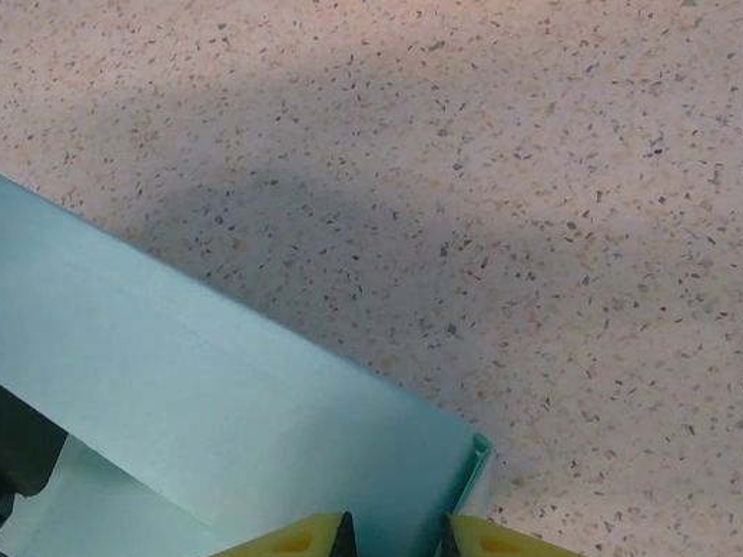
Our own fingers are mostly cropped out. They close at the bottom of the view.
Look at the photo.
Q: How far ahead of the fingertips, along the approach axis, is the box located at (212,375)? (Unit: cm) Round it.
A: 3
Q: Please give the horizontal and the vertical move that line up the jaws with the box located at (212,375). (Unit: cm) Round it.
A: left 4, up 2
